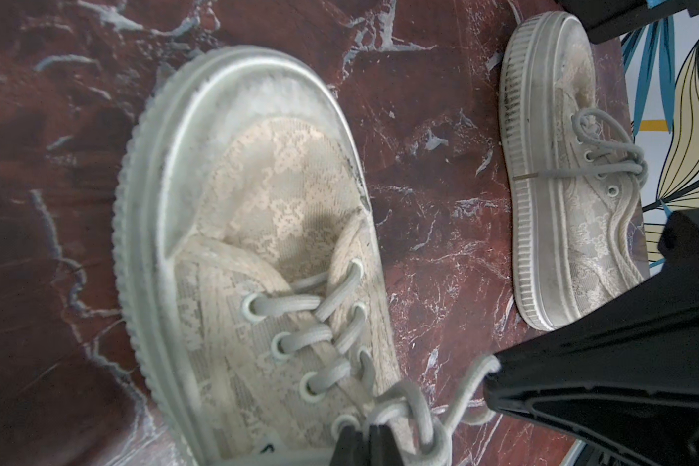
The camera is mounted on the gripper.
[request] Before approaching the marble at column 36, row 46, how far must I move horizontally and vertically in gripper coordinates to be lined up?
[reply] In the tool frame, pointing the fingers straight at the marble at column 36, row 46 calls for a shift of 0.114 m to the left and 0.095 m up.
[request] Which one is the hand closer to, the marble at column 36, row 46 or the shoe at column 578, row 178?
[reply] Between the marble at column 36, row 46 and the shoe at column 578, row 178, the closer to the fingers is the marble.
